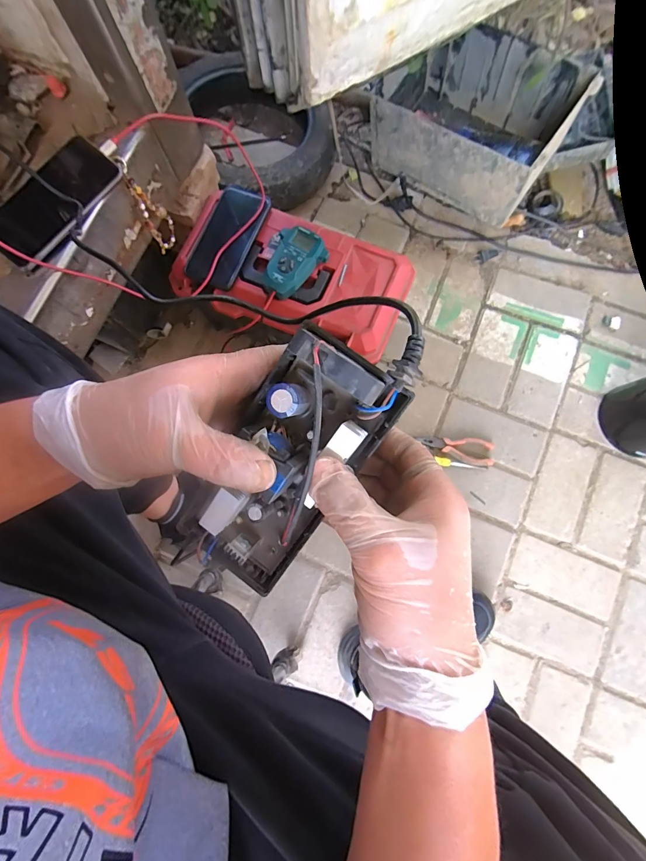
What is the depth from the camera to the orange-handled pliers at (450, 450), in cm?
67.2
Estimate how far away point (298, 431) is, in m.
0.188
